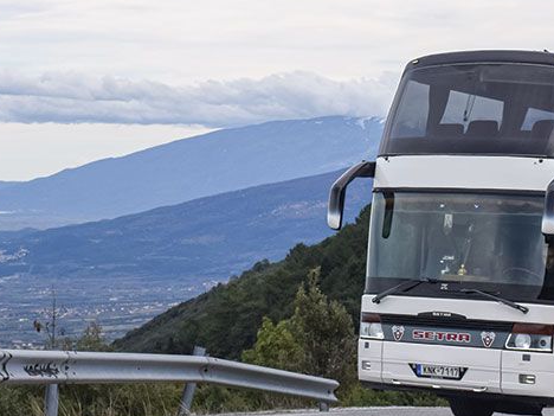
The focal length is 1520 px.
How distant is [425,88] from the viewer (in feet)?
54.8

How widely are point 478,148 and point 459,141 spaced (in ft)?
0.85

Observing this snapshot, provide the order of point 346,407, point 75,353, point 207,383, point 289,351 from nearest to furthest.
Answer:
point 75,353, point 207,383, point 346,407, point 289,351

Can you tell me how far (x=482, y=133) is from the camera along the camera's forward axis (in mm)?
16244

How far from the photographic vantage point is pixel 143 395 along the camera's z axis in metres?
17.4

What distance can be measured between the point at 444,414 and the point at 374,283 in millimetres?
4261

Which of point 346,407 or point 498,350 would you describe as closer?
point 498,350

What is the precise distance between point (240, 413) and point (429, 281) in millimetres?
3352

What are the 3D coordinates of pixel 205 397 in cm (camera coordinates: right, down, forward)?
(-107, 284, 2281)

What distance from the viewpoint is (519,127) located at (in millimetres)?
16043

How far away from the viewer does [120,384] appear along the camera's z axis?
17628 mm

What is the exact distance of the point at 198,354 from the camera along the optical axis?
1700cm

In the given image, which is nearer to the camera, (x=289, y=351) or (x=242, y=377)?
(x=242, y=377)

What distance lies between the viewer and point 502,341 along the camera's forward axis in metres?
15.8

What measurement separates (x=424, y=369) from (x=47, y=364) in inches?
162

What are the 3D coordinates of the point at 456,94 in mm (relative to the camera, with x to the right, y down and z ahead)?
(1959, -1241, 16500)

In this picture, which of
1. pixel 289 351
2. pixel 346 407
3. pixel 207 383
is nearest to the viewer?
pixel 207 383

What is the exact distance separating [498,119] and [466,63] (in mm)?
759

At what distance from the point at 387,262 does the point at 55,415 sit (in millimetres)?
4129

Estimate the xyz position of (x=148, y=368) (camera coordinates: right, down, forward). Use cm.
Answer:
(-136, 170, 1616)

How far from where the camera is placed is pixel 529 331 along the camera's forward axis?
1565 cm

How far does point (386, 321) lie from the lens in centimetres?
1657
